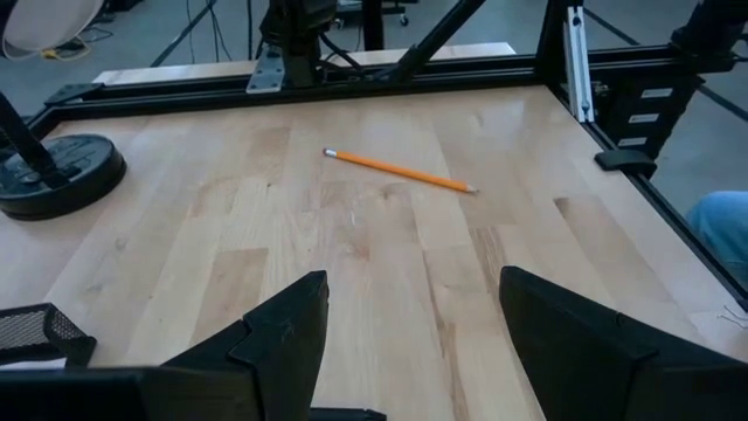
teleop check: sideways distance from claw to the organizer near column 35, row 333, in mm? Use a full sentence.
Measured sideways from the fingers, the position of the organizer near column 35, row 333 is 252 mm to the left.
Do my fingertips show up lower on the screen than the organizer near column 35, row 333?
No.
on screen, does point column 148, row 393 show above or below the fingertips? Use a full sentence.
Point column 148, row 393 appears below the fingertips in the image.
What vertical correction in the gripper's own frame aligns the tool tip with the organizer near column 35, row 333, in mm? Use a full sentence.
The up/down offset of the organizer near column 35, row 333 from the tool axis, in gripper coordinates, is 114 mm down.
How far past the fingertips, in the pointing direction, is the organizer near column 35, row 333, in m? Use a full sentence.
The fingertips would draw level with the organizer near column 35, row 333 after a forward move of 0.123 m.
